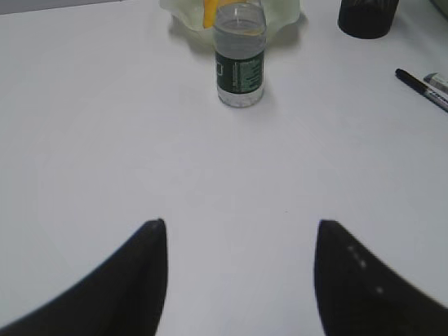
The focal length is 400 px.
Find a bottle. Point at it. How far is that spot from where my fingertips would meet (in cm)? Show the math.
Where the fingertips would meet: at (238, 247), depth ~ 12.0 cm
Bottle: at (239, 28), depth ~ 42.3 cm
Forward = object depth - fingertip depth = 42.3 - 12.0 = 30.3 cm
Right of the fingertips ~ 0.6 cm
Down from the fingertips ~ -15.0 cm
Distance = sqrt(forward**2 + right**2 + down**2) = sqrt(30.3**2 + 0.6**2 + (-15.0)**2) = 33.8 cm
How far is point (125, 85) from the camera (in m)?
0.532
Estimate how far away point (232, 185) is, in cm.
42.5
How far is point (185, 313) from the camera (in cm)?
34.1
